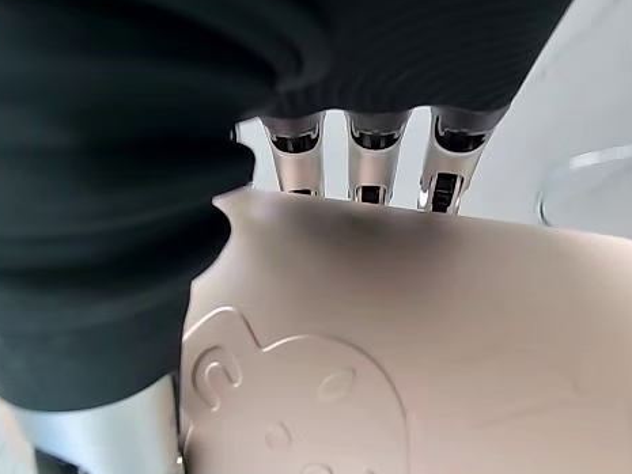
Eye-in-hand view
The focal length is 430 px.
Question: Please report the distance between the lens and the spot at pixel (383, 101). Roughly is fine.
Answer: I'd say 3 in.

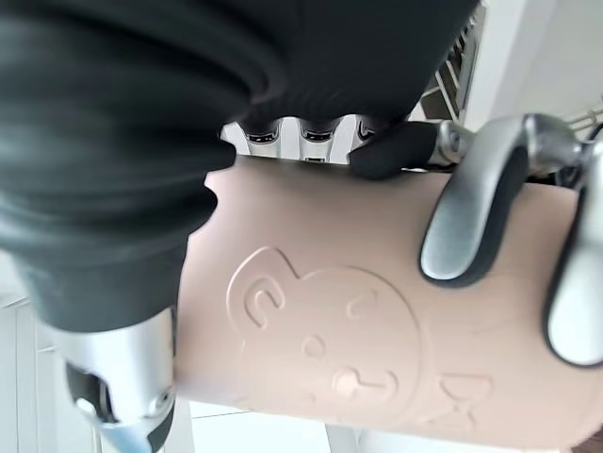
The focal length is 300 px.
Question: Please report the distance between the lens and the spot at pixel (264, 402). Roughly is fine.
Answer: I'd say 4 in.

